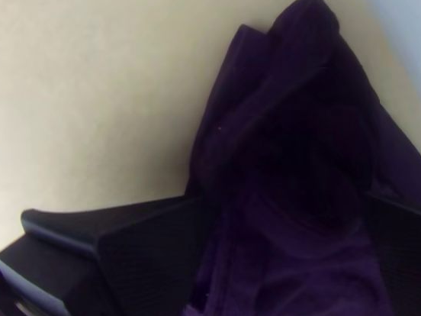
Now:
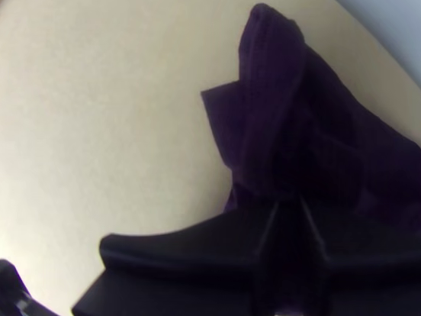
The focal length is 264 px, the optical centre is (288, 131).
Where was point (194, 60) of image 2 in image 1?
[205, 43]
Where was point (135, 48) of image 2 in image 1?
[122, 12]
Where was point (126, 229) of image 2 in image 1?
hidden
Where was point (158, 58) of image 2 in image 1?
[154, 32]
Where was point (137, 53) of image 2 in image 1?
[124, 20]
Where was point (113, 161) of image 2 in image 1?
[72, 188]
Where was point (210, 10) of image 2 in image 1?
out of view
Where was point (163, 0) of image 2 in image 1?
out of view
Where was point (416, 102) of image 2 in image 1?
out of view
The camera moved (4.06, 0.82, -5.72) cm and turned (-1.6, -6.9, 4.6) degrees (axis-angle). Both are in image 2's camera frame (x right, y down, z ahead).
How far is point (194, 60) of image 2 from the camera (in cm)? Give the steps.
Same point in image 1: (205, 43)
Lens distortion: too large to triangulate
Estimated depth ≈ 18.5 cm
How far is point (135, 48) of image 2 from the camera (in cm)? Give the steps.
Same point in image 1: (122, 12)
Lens distortion: too large to triangulate
Estimated depth ≈ 15.9 cm
